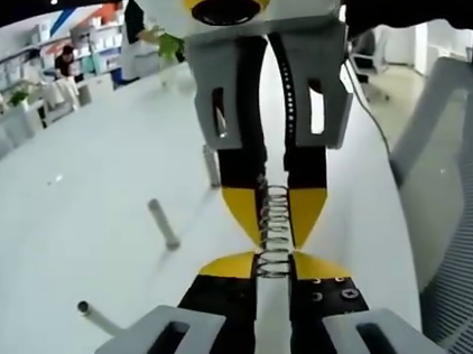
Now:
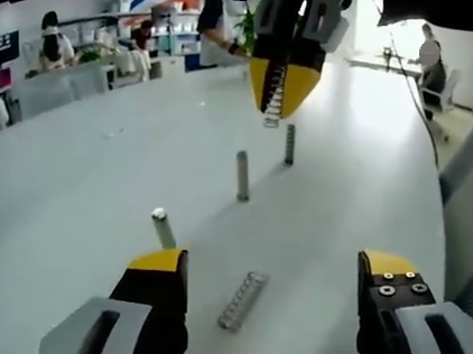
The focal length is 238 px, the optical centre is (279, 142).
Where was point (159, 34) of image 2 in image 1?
[82, 55]
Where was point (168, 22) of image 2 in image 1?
[89, 42]
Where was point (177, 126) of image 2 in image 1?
[100, 164]
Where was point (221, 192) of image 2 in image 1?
[150, 241]
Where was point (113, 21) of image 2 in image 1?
[36, 53]
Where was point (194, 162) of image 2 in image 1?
[119, 209]
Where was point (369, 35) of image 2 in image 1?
hidden
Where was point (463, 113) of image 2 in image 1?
[399, 70]
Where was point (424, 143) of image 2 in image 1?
[364, 121]
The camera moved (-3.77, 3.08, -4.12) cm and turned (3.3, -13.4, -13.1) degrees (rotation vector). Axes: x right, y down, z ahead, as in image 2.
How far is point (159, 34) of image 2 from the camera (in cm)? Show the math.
Same point in image 1: (82, 55)
Lens distortion: too large to triangulate
Depth ≈ 334.8 cm
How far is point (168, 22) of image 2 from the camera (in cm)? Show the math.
Same point in image 1: (89, 42)
Lens distortion: too large to triangulate
Depth ≈ 334.5 cm
